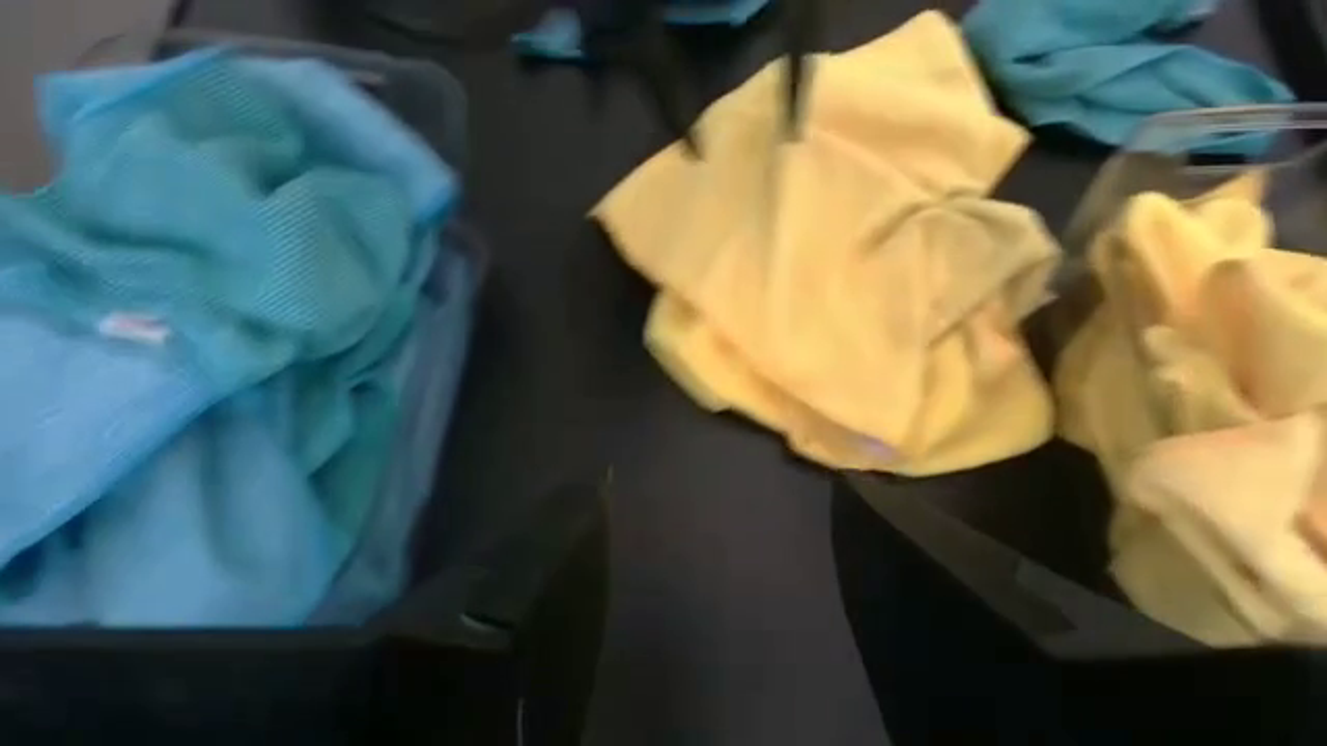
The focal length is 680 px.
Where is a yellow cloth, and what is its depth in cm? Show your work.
Pixel: (836, 260)
Endpoints: (647, 341), (1030, 213)
Apparent size = √((1030 - 647)² + (341 - 213)²) = 404 px
Real size ≈ 19.3 cm
Distance = focal length × real size / apparent size = 680 × 19.3 / 404 = 32.5 cm
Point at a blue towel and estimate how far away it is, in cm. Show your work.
Pixel: (1085, 75)
Endpoints: (985, 72), (1259, 72)
Apparent size = 1259 - 985 = 274 px
Real size ≈ 16.5 cm
Distance = focal length × real size / apparent size = 680 × 16.5 / 274 = 40.9 cm
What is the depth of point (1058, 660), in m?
0.06
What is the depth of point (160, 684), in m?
0.04
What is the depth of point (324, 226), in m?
0.24
